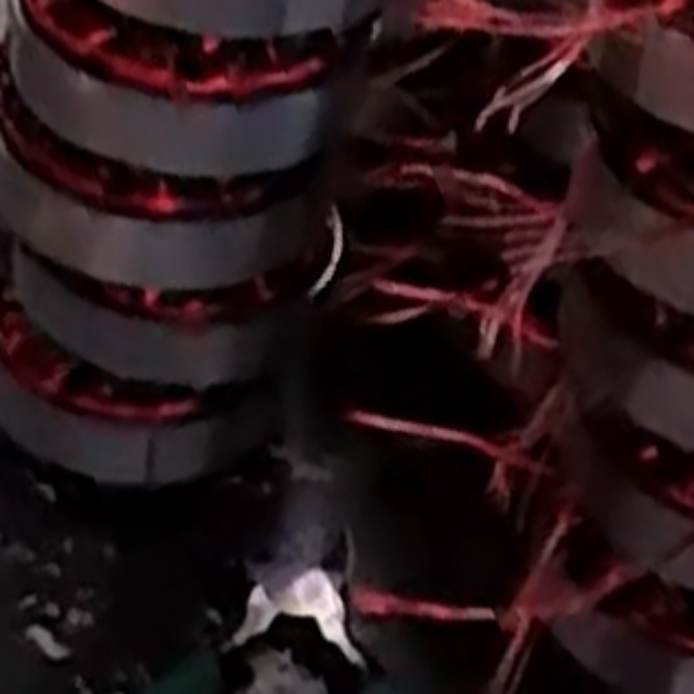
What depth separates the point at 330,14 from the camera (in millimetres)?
384

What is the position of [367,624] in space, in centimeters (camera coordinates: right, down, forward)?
(0.5, 7.1, 45.7)

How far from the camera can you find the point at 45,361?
1.568 ft

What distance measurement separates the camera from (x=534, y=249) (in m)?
0.378

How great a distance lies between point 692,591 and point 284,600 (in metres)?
0.103

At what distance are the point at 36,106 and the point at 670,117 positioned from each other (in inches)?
5.87

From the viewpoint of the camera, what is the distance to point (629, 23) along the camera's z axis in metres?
0.367

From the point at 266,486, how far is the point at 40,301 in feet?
0.281

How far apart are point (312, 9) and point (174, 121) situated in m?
0.042

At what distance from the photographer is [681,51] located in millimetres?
369

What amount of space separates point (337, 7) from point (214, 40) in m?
0.028

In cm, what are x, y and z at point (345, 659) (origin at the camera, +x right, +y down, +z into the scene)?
(0.0, 7.9, 45.2)

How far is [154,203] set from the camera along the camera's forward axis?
1.360 feet

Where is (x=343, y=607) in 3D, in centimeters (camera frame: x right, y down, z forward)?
(-0.1, 6.7, 46.0)

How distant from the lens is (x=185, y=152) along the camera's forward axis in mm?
398

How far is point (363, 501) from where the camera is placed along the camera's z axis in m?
0.515

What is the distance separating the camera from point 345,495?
1.688 ft

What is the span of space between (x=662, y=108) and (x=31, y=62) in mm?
147
